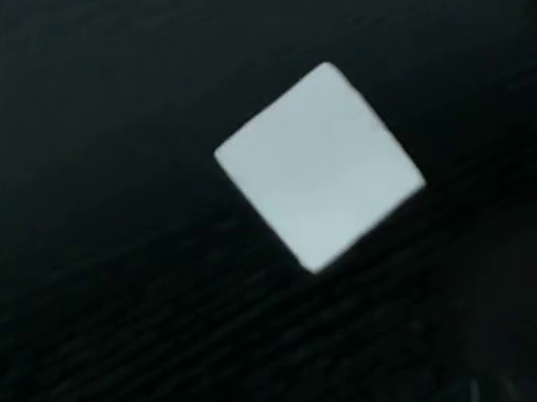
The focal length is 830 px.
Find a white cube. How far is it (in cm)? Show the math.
Pixel: (320, 166)
Edges: (270, 106), (371, 229)
Apparent span = sqrt((371 - 270)^2 + (229 - 106)^2) = 159 px
Real span: about 3.8 cm
Distance from the camera = focal length * real span / apparent span = 830 * 3.8 / 159 = 19.8 cm
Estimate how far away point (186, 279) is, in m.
0.21
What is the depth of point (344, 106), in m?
0.20
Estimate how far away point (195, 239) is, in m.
0.21
